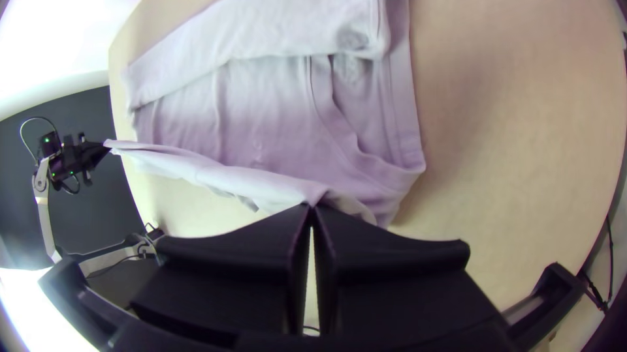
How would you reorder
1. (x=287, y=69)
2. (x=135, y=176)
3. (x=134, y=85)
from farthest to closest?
(x=135, y=176) > (x=134, y=85) > (x=287, y=69)

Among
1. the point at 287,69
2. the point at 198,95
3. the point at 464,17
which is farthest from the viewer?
the point at 198,95

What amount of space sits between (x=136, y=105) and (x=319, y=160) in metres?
0.447

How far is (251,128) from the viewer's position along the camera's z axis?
0.789 feet

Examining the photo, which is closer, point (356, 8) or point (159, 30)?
point (356, 8)

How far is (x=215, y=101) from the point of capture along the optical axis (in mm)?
254

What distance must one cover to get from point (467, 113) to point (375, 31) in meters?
0.093

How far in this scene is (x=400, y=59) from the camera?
0.509ft

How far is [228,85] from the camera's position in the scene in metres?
0.240

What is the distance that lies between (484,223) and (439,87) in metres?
0.132

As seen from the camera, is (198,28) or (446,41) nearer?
(446,41)

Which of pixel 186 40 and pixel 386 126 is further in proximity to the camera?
pixel 186 40

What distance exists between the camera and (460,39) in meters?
0.128

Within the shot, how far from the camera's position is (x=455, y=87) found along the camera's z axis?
0.141 meters

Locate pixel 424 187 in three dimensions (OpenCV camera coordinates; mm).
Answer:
(97, 34, 175)

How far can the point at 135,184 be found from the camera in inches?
23.14

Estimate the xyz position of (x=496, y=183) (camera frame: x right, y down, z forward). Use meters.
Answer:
(0.156, 0.030, 0.142)

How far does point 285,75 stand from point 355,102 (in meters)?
0.071

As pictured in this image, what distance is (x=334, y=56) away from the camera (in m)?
0.176

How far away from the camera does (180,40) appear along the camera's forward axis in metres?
0.256

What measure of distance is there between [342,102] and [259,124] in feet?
0.318

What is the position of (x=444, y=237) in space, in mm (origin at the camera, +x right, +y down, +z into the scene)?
(127, 86, 177)

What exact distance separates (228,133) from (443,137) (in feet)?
0.754
